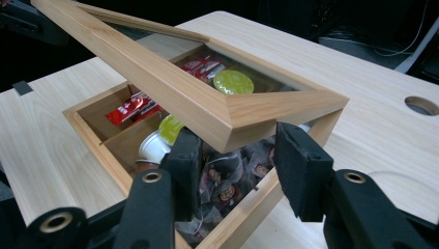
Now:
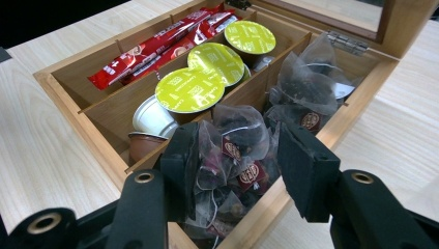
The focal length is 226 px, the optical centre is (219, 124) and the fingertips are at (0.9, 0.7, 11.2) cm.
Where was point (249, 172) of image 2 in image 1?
[227, 192]
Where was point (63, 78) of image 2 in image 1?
[85, 115]
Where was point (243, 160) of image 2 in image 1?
[224, 182]
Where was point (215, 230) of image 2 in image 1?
[200, 236]
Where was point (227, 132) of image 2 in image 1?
[211, 161]
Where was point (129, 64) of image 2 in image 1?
[138, 105]
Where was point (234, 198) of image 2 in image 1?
[216, 211]
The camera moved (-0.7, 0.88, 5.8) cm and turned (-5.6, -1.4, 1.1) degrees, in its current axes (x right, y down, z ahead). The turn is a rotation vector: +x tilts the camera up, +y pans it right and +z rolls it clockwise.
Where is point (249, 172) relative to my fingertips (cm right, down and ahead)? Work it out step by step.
Match in image 1: (227, 192)
Lens distortion: small
With the camera's turn undone = (227, 192) rotated by (5.6, 1.4, -1.1) degrees = (233, 168)
Disparity in x = 233 - 249 = -16 px
Pixels from centre = 233 - 219 = 14 px
Depth = (focal length * move right - pixels from centre * move ahead) / disparity = (226 * (-0.7) - 14 * 5.8) / (-16) = (-158.2 - 81.2) / (-16) = -239.4 / (-16) = 15.0 cm
Right of the camera = (x - centre x) * depth / focal length = (249 - 219) * 15.0 / 226 = 2.0 cm
Down from the camera = (y - centre y) * depth / focal length = (172 - 124) * 15.0 / 226 = 3.2 cm
Offset = (right, down, depth) - fingertips = (2.0, 3.2, 15.0) - (0.9, 0.7, 11.2) = (1.1, 2.5, 3.8) cm
Between the fingers? no
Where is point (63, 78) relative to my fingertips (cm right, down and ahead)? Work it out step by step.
Match in image 1: (85, 115)
Lens distortion: small
With the camera's turn undone = (85, 115) rotated by (5.6, 1.4, -1.1) degrees = (91, 96)
Disparity in x = 91 - 63 = 28 px
Pixels from centre = 91 - 219 = -128 px
Depth = (focal length * move right - pixels from centre * move ahead) / disparity = (226 * (-0.7) - (-128) * 5.8) / 28 = (-158.2 - (-742.4)) / 28 = 584.2 / 28 = 20.9 cm
Right of the camera = (x - centre x) * depth / focal length = (63 - 219) * 20.9 / 226 = -14.4 cm
Down from the camera = (y - centre y) * depth / focal length = (78 - 124) * 20.9 / 226 = -4.3 cm
Offset = (right, down, depth) - fingertips = (-14.4, -4.3, 20.9) - (0.9, 0.7, 11.2) = (-15.3, -5.0, 9.7) cm
Between the fingers? no
